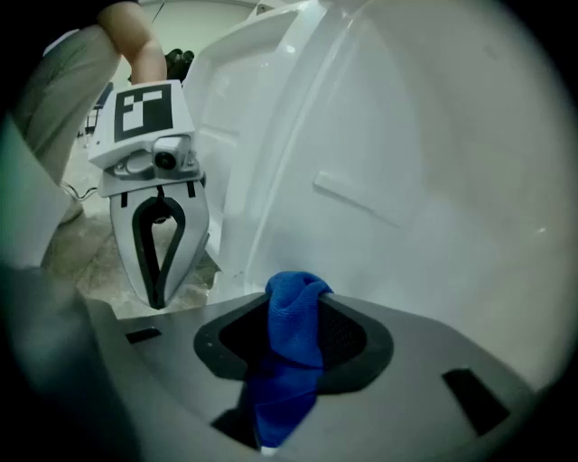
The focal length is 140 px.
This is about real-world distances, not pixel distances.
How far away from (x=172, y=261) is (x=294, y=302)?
100 mm

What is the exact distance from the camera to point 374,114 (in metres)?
0.078

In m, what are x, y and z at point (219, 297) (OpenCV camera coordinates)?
(-0.092, 0.092, 0.156)

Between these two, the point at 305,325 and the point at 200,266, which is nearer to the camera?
the point at 305,325

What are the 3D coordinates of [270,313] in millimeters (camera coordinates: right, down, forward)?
(-14, 61, 86)

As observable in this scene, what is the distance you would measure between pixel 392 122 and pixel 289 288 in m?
0.159

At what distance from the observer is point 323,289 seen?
0.337 feet

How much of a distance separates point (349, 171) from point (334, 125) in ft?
0.123

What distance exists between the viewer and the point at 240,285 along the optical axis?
0.182m

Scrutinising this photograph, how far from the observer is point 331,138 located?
8.8 cm

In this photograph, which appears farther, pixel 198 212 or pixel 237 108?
pixel 237 108

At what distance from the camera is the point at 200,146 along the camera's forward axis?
210 mm

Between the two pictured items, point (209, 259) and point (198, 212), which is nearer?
point (198, 212)

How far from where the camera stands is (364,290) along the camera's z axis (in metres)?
0.166

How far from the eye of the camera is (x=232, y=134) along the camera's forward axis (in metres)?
0.162

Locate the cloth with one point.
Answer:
(289, 362)

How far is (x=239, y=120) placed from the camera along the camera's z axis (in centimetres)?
14.9
